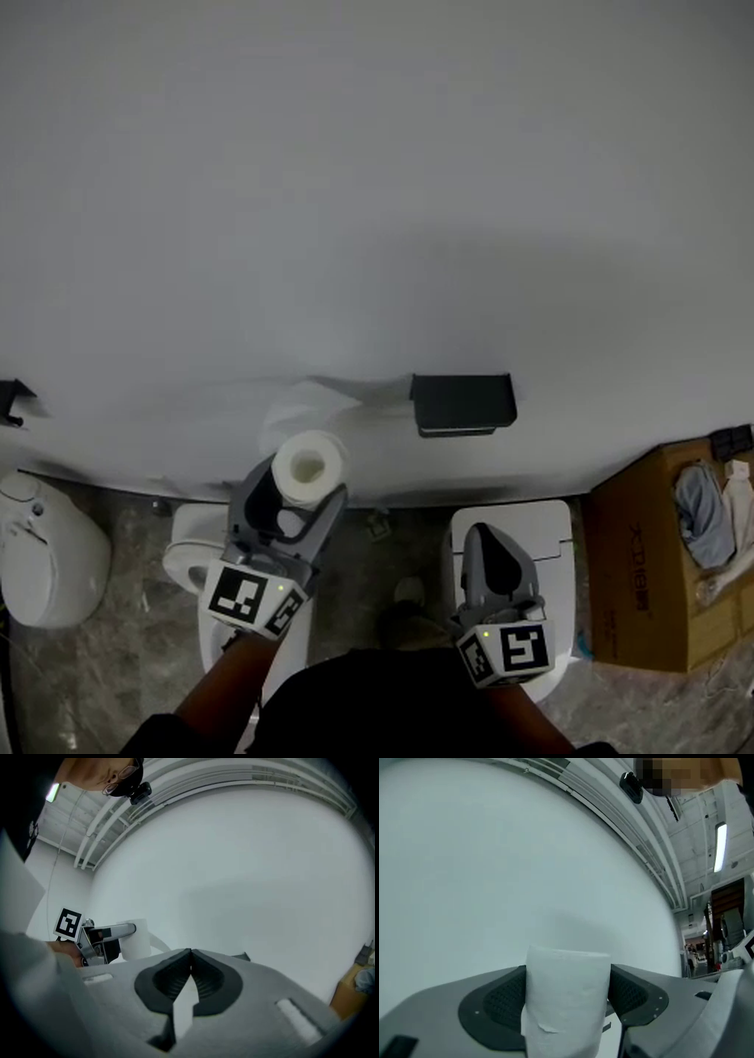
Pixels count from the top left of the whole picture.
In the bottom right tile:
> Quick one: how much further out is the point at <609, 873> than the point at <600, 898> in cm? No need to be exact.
16
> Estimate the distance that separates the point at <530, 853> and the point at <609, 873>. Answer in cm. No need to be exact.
54
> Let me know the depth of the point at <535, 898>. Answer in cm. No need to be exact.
36
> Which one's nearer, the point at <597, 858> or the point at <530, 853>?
point at <530, 853>
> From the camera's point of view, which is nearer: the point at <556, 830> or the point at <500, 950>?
point at <500, 950>
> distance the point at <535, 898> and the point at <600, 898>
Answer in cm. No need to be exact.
34
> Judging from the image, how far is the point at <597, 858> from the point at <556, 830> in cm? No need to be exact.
32
